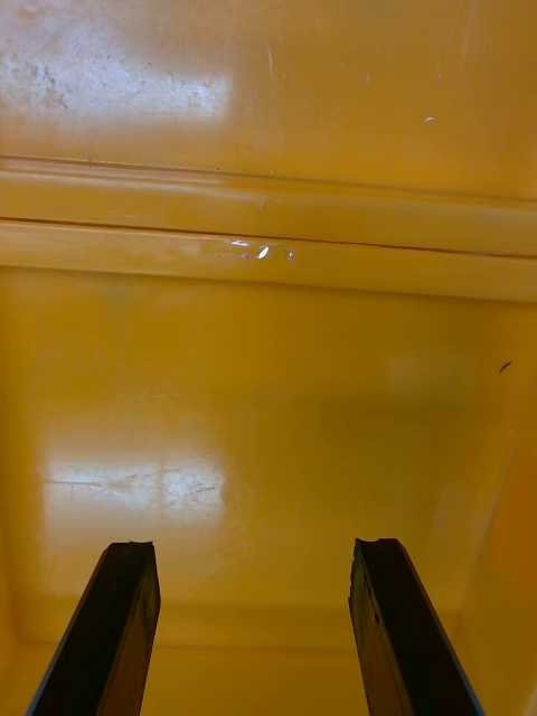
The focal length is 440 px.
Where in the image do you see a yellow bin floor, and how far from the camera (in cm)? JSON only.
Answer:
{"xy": [269, 426], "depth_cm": 24.3}

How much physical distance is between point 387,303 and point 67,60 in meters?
0.18

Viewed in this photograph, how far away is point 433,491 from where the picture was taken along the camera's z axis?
26.0cm

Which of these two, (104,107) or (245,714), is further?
(245,714)

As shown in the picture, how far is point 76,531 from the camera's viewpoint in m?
0.27

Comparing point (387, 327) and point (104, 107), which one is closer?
point (104, 107)

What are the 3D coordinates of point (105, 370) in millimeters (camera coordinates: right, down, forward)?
(-80, 12, 230)

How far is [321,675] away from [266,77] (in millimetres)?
358

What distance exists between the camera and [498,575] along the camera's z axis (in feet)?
0.87

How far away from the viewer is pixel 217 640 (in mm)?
299

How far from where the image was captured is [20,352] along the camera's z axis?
0.741 ft

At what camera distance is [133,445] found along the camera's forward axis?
0.805 feet

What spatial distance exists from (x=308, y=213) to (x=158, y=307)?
0.336 feet

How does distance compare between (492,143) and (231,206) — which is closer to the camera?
(231,206)

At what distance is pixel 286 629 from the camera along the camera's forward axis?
0.30 metres

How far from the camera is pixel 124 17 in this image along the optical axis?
178mm

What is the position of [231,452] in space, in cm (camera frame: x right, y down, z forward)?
(-1.5, 5.9, 24.8)

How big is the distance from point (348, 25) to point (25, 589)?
1.179ft
